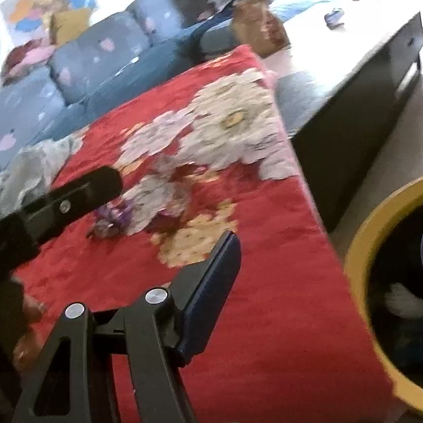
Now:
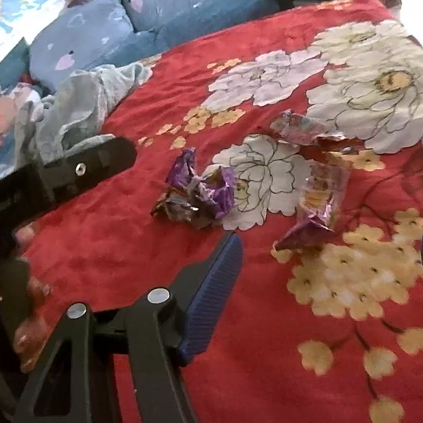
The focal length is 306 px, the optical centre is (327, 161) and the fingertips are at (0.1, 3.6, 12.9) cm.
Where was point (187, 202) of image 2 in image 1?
[106, 223]
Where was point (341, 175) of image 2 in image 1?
[191, 188]
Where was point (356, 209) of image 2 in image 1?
[196, 206]
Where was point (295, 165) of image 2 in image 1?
[167, 188]
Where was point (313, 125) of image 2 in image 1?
[177, 160]
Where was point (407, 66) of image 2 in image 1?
[245, 105]
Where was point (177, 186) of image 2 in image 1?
[101, 216]
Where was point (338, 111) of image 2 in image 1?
[196, 148]
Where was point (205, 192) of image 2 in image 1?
[115, 214]
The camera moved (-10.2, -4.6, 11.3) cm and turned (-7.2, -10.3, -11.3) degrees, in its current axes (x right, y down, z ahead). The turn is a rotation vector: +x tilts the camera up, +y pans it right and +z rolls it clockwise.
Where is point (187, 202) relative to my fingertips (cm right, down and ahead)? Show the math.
Same point in image 1: (106, 223)
Lens distortion: noticeable, but triangulation still works here
Without the rotation = (106, 223) rotated by (7.2, 10.3, 11.3) degrees = (179, 145)
Parallax in y = 145 - 202 = -57 px
Pixels from centre = 145 - 161 = -16 px
Depth = (focal length · move down - pixels from centre · move ahead) / parallax = (306 · (-4.6) - (-16) · 11.3) / (-57) = (-1407.6 - (-180.8)) / (-57) = -1226.8 / (-57) = 21.5 cm
Right of the camera ≈ -10.7 cm
Down from the camera ≈ 3.2 cm
Offset = (right, down, depth) - fingertips = (-10.7, 3.2, 21.5) - (0.1, 3.6, 12.9) = (-10.8, -0.4, 8.6) cm
If I closed now, would that point be between the fingertips? no
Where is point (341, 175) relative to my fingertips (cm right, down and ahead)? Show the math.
Same point in image 1: (191, 188)
Lens distortion: too large to triangulate
Estimated depth ≈ 21.9 cm
Right of the camera = (x - centre x) · depth / focal length = (341 - 327) · 21.9 / 306 = 1.0 cm
Down from the camera = (y - centre y) · depth / focal length = (175 - 161) · 21.9 / 306 = 1.0 cm
Offset = (right, down, depth) - fingertips = (1.0, 1.0, 21.9) - (0.1, 3.6, 12.9) = (0.9, -2.6, 9.0) cm
If I closed now, would that point be between the fingertips? no
